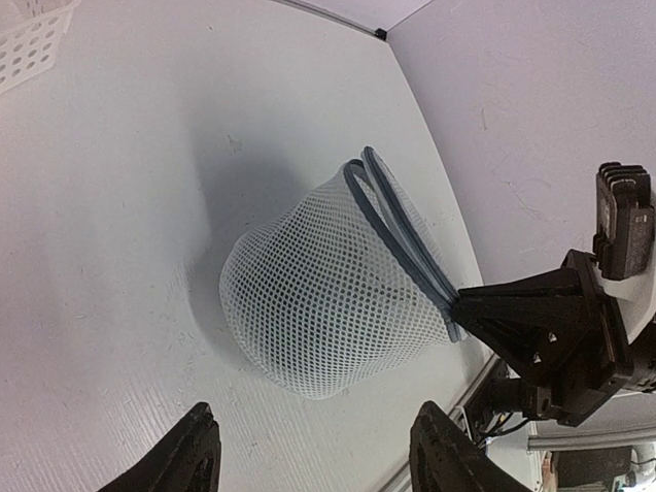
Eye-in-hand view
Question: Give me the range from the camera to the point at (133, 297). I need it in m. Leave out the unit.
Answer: 0.241

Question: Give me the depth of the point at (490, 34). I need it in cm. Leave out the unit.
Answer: 58.5

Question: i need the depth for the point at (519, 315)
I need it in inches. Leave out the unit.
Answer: 6.9

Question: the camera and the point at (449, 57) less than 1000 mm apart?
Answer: yep

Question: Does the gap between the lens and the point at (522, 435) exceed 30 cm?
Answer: yep

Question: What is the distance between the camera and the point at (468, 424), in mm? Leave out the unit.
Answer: 483

